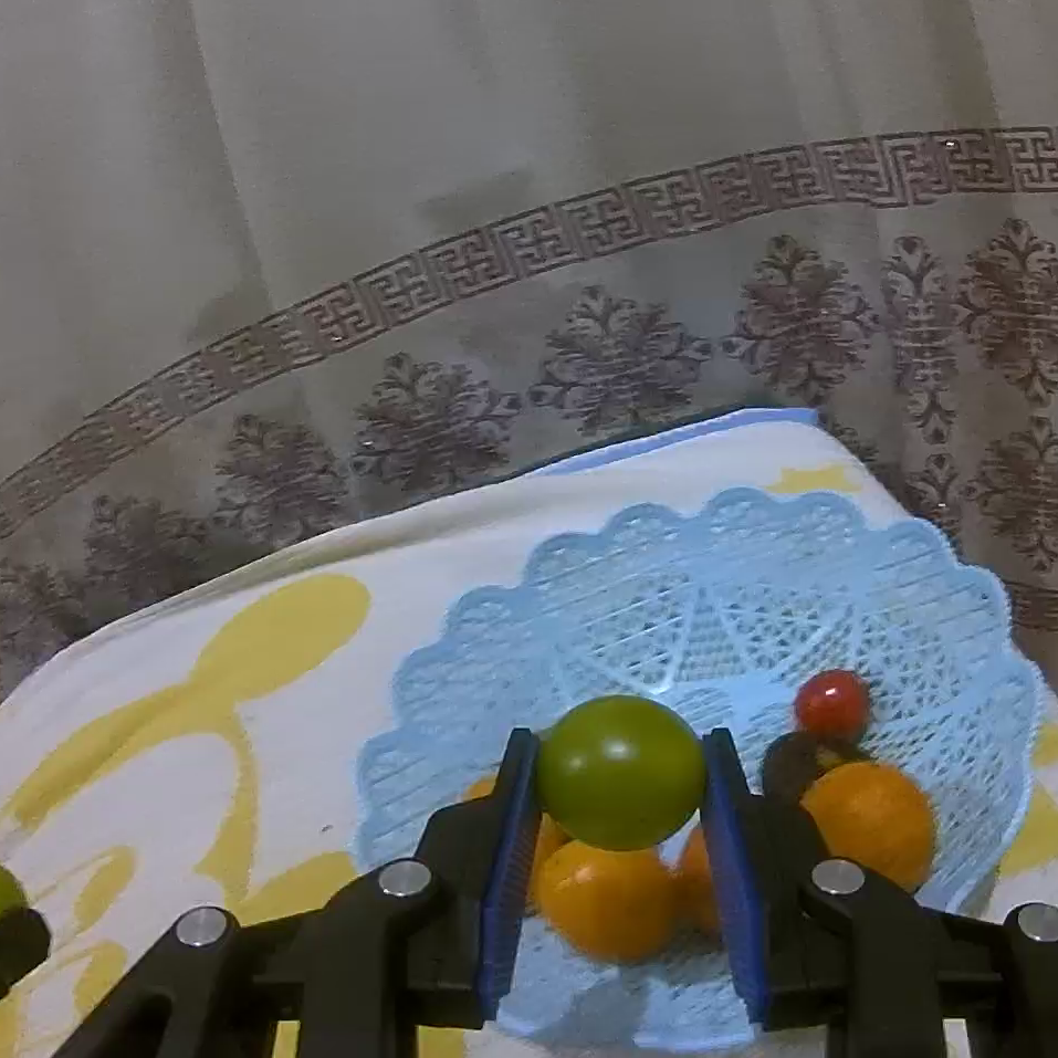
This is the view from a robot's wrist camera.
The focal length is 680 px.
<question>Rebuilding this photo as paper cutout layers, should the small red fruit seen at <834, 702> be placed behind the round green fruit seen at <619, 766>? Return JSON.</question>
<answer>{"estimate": "yes"}</answer>
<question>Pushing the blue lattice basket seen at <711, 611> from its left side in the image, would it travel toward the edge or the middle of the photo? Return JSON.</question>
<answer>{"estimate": "the edge"}</answer>
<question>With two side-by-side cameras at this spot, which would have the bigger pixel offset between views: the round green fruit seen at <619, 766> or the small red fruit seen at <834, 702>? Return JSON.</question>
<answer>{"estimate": "the round green fruit"}</answer>
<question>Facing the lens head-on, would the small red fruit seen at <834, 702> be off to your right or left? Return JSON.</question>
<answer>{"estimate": "left"}</answer>
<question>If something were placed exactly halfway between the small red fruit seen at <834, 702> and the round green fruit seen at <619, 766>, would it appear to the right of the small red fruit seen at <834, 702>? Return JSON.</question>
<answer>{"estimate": "no"}</answer>
